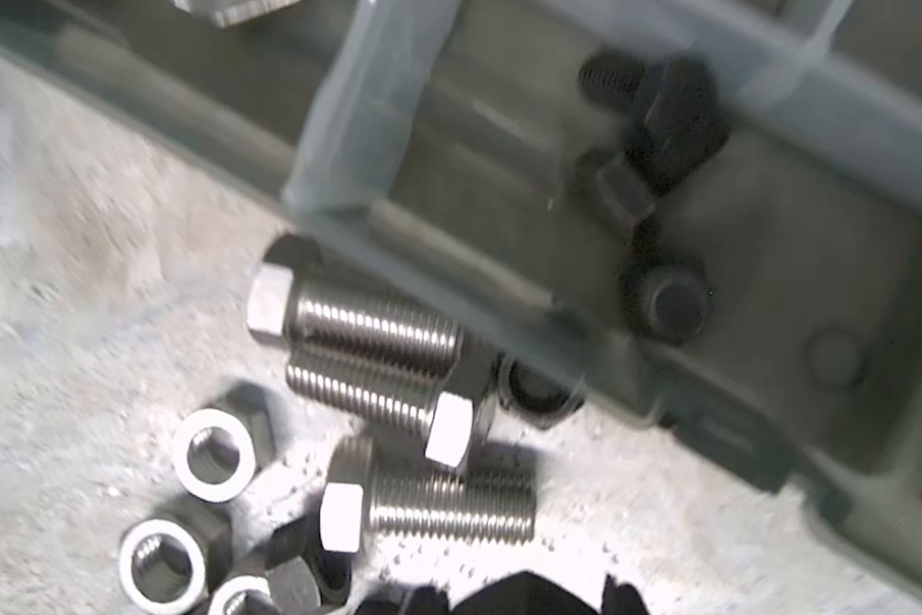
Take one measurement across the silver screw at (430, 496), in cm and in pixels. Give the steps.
Physical size ≈ 4.9 cm
Edge pixels: (323, 496), (535, 496)
Size in pixels = 535 - 323 = 212 px
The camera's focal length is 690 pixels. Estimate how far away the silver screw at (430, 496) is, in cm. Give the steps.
Distance = focal length * physical size / size in pixels = 690 * 4.9 / 212 = 15.9 cm
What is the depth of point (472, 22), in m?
0.172
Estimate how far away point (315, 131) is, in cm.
11.8
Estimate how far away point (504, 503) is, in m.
0.162
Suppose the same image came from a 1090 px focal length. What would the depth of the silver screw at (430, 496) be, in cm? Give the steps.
Distance = focal length * physical size / size in pixels = 1090 * 4.9 / 212 = 25.2 cm
